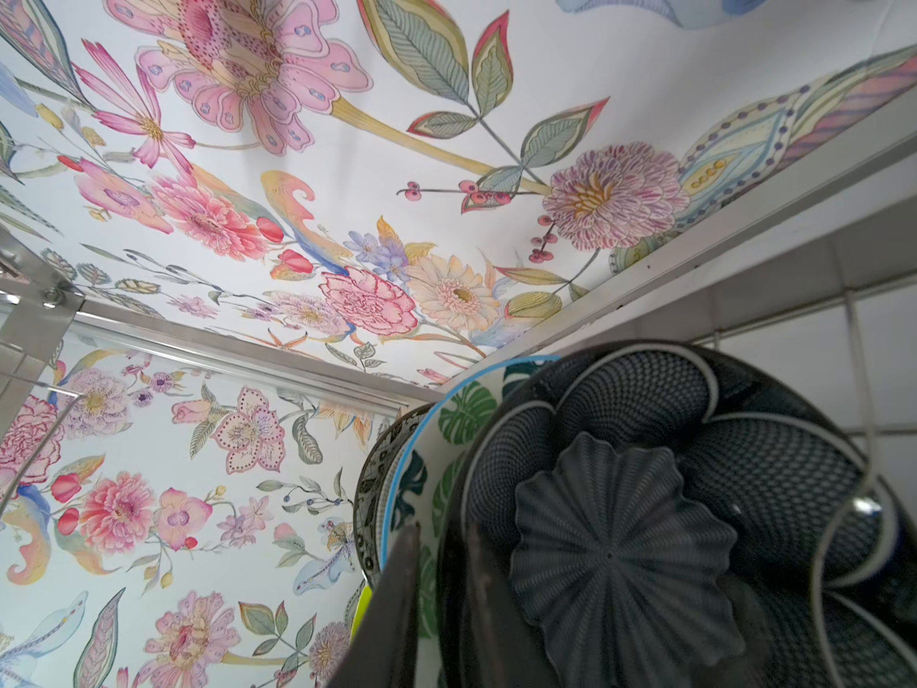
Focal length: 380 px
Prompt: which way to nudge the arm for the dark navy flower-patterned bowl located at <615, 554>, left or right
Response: My answer: right.

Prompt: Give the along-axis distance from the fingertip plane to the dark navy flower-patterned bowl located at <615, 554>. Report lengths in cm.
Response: Estimated 1.3 cm.

